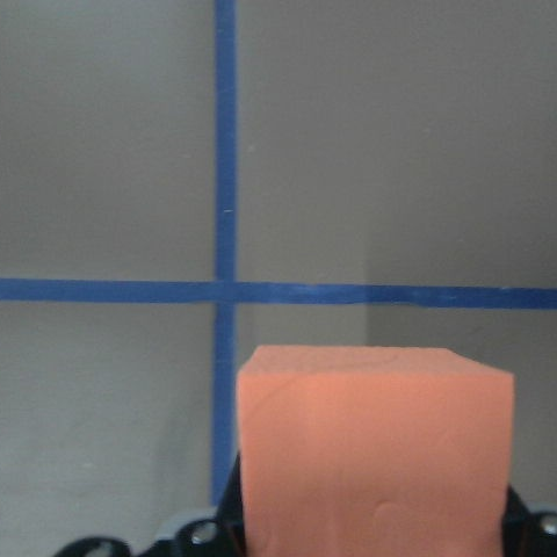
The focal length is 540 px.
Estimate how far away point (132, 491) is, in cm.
23.9
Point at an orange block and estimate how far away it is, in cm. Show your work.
Pixel: (375, 449)
Edges: (240, 451), (510, 451)
Size in pixels = 510 − 240 = 270 px
Actual size ≈ 6.0 cm
Depth = focal length × actual size / size in pixels = 540 × 6.0 / 270 = 12.0 cm
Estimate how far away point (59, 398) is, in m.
0.241
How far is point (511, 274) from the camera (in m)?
0.249
